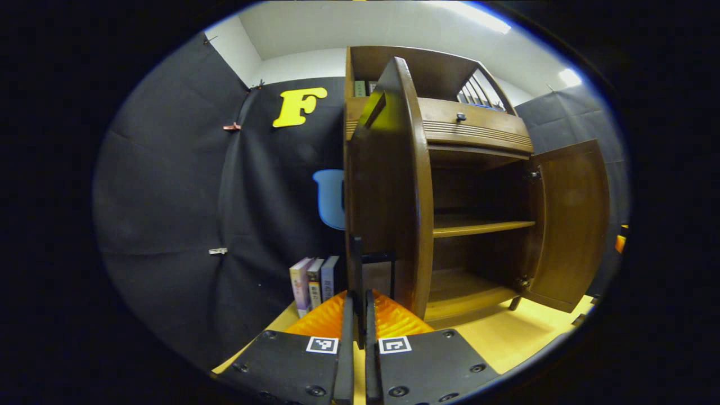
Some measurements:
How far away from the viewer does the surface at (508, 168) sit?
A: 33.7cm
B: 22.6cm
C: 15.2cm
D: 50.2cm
D
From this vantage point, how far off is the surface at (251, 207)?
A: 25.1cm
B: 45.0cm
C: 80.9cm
C
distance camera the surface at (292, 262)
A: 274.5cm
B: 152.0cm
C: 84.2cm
C
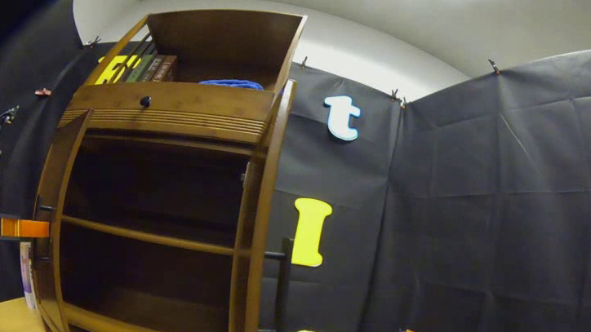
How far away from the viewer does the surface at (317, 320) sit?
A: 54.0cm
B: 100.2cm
B
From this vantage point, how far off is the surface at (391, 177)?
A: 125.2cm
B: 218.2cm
A
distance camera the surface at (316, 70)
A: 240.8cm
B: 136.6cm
B
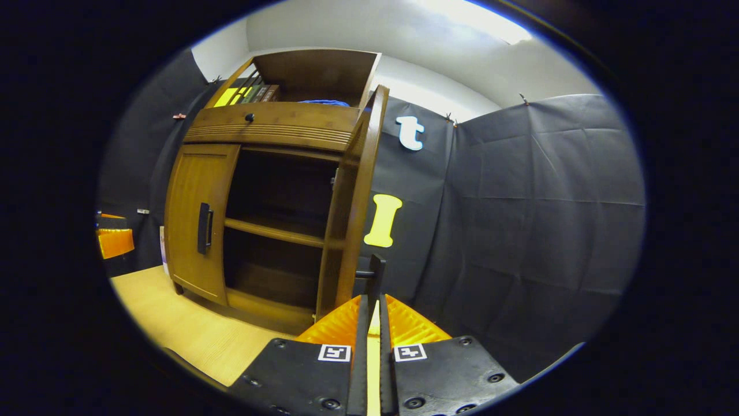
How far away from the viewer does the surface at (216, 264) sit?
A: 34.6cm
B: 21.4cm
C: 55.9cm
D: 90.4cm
A
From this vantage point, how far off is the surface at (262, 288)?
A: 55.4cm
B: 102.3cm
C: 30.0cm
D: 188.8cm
A
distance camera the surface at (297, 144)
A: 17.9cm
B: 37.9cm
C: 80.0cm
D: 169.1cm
B
